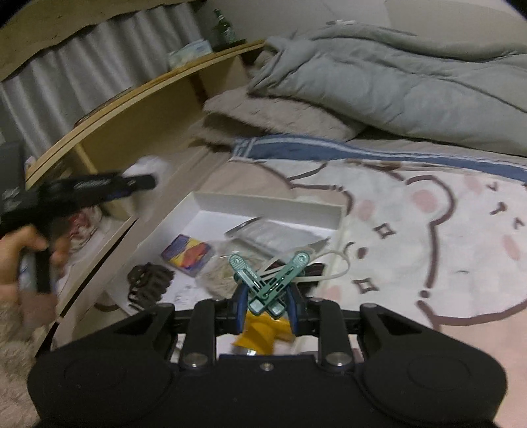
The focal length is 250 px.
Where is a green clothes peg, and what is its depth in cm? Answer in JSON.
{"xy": [286, 275], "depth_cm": 13.2}
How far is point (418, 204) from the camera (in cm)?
34.6
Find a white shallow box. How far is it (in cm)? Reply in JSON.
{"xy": [263, 201], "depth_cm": 43.0}
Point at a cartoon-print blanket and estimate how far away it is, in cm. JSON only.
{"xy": [428, 230], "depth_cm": 31.2}
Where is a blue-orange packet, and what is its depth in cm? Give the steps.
Position in the image: (189, 254)
Edges: (175, 268), (198, 240)
Apparent span = √((198 - 175)² + (268 - 240)²) = 36 px
Actual span ≈ 6.3 cm
Distance = focal length × actual span / apparent span = 250 × 6.3 / 36 = 43.8 cm
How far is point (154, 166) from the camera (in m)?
0.266
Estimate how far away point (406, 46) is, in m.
0.547
